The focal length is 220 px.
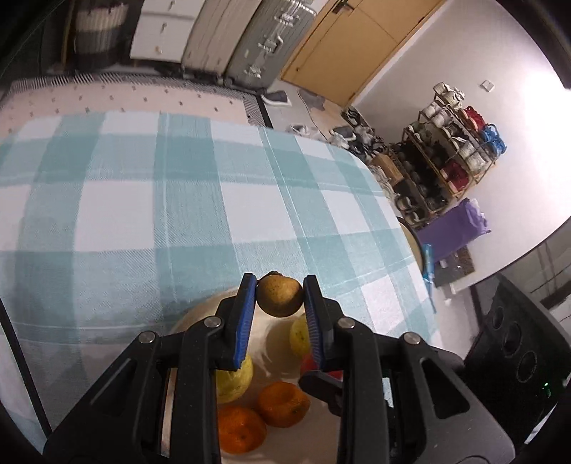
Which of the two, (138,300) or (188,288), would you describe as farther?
(188,288)

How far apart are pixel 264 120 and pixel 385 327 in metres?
1.405

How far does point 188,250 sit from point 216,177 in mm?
103

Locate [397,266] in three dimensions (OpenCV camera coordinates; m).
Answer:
(0.220, 0.079, 0.363)

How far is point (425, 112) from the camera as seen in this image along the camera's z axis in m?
1.327

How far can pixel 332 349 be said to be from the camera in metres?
0.068

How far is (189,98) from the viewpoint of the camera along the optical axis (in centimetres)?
113.9

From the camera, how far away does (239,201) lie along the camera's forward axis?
0.260 meters

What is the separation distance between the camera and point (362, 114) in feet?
7.588

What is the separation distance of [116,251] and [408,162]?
195.6 cm

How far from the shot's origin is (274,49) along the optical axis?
116.6 centimetres

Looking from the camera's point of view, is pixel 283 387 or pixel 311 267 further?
pixel 311 267

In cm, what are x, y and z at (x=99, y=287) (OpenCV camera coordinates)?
(-15.5, 5.5, 13.6)

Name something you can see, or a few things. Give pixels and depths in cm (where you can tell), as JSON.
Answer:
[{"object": "shoe rack", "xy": [453, 157], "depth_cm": 125.1}, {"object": "brown kiwi", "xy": [279, 298], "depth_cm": 11.5}, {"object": "purple bag", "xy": [453, 228], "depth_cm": 124.7}, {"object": "cream plate", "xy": [194, 315]}, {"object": "yellow fruit", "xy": [234, 380], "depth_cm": 11.3}]

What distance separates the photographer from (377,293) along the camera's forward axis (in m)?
0.302

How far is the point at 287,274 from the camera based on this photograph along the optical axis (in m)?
0.244

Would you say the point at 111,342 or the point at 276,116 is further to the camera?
the point at 276,116

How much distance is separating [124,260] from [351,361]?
19.3cm
